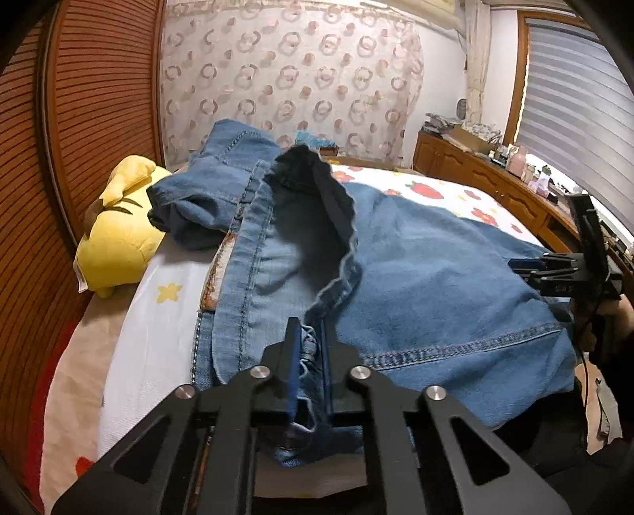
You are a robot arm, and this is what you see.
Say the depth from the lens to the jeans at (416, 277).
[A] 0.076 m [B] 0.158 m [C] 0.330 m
B

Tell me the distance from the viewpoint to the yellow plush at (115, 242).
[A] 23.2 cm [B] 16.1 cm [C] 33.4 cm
C

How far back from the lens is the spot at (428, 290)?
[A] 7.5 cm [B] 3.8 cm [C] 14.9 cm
C

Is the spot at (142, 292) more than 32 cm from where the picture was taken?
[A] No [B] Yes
A

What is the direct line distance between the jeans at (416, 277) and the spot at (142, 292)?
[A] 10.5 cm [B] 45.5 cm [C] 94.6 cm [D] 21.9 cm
D

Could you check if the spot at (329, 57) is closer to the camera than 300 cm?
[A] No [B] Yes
B

